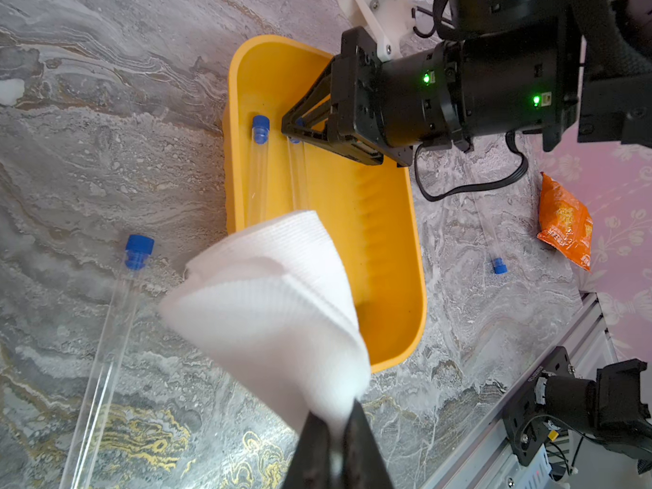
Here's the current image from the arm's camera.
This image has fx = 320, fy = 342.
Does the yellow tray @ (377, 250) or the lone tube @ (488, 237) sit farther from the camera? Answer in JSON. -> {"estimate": "lone tube"}
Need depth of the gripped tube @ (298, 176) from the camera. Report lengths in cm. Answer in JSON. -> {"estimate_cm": 30.6}
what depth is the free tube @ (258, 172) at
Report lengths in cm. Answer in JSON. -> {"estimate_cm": 27.5}
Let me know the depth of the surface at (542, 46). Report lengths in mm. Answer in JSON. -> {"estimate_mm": 153}
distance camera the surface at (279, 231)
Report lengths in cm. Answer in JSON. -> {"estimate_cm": 8.9}
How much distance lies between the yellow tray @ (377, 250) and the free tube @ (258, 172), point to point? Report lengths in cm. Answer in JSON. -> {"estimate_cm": 13.5}
